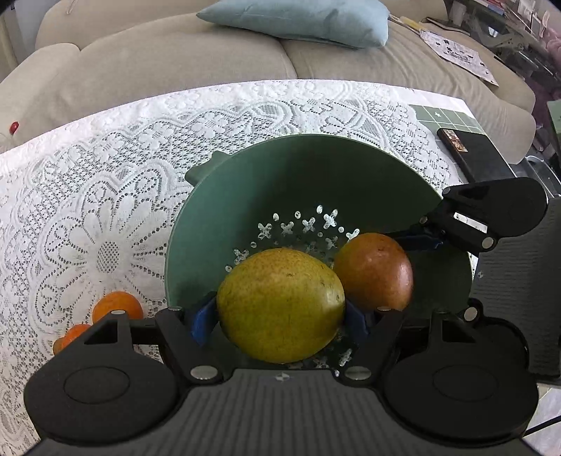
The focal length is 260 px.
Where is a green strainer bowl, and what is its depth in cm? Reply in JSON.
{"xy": [280, 182], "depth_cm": 20.6}
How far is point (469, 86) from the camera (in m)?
0.518
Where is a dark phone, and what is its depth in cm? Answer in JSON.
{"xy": [473, 154], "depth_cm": 32.1}
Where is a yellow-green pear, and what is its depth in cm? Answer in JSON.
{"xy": [280, 304], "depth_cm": 11.0}
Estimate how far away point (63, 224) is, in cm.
23.0
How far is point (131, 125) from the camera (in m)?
0.313
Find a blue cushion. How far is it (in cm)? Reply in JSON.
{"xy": [298, 17], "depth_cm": 42.6}
